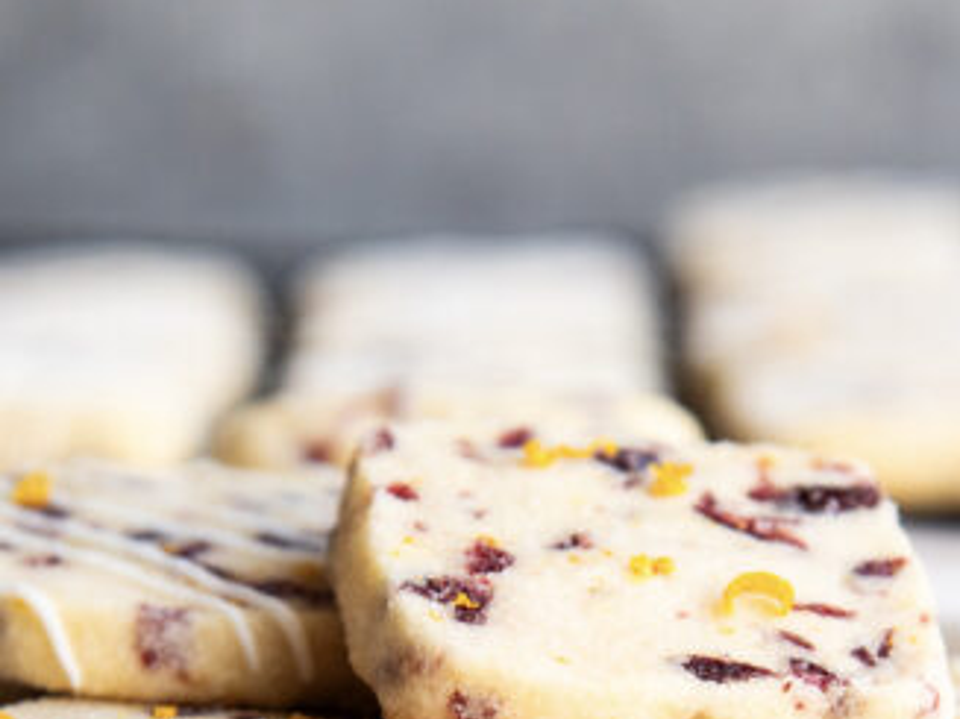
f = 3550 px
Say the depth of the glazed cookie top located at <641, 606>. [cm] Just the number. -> 29.9
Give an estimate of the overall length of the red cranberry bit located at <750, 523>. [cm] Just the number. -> 1.0
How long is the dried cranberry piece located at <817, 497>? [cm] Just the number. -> 1.2
